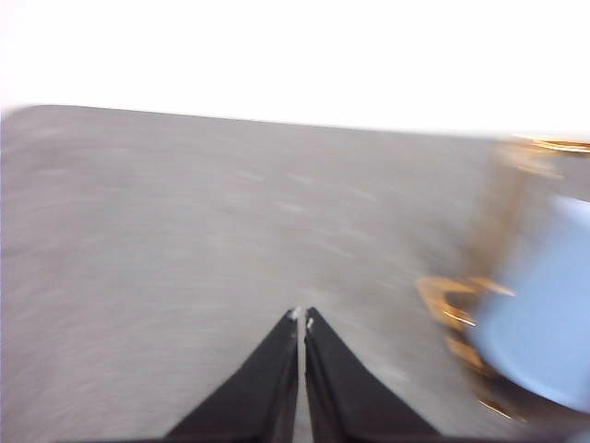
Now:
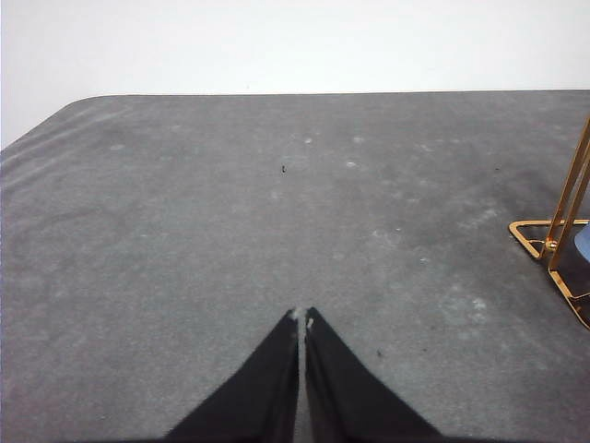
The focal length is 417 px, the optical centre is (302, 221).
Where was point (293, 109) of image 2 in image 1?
[242, 139]
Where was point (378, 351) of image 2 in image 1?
hidden
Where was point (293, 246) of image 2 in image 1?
[231, 300]
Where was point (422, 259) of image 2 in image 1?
[348, 319]
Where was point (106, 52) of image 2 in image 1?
[50, 61]
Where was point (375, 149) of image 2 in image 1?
[317, 193]
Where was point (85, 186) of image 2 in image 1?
[21, 219]
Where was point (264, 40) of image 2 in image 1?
[217, 66]
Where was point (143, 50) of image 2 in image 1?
[90, 63]
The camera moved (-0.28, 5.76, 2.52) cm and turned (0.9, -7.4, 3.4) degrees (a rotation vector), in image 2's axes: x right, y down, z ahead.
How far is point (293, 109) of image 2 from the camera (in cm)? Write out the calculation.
Match in image 1: (242, 139)
Lens distortion: small
Without the rotation = (242, 139) rotated by (-0.9, 7.4, -3.4) degrees = (292, 149)
Disparity in y = 149 - 109 = 40 px
Pixels from centre = 149 - 221 = -72 px
Depth = (focal length · move down - pixels from centre · move ahead) / disparity = (417 · 5.76 - (-72) · 2.52) / 40 = (2401.92 - (-181.44)) / 40 = 2583.36 / 40 = 64.6 cm
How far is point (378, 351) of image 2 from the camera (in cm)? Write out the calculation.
Match in image 1: hidden, so can't triangulate
Depth ≈ 25.9 cm
